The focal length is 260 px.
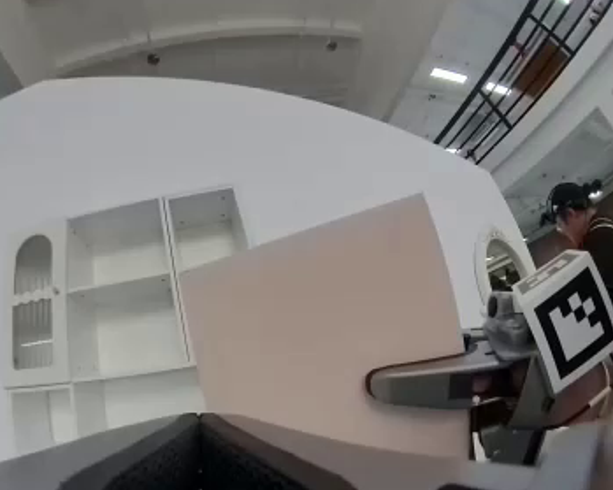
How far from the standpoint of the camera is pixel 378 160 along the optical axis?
162.1cm

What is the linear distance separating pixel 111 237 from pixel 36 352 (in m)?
0.568

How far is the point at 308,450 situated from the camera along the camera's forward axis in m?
0.073

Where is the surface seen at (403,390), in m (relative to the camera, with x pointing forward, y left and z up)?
(0.183, -0.076, -0.101)

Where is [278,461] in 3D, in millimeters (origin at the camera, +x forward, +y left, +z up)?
(65, 3, -63)

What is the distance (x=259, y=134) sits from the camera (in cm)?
144.8

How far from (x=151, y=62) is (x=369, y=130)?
3493 millimetres

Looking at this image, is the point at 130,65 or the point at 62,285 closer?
the point at 62,285

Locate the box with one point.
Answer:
(329, 334)

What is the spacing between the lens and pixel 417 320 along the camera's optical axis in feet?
0.685

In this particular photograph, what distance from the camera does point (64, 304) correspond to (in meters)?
0.589

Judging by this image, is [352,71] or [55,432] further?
[352,71]

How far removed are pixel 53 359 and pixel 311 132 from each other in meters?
1.658

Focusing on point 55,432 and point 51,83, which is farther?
point 51,83

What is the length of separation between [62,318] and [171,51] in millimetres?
4270

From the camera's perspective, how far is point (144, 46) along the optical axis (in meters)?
3.014

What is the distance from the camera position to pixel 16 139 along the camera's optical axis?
3.302 ft

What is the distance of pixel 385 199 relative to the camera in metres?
1.494
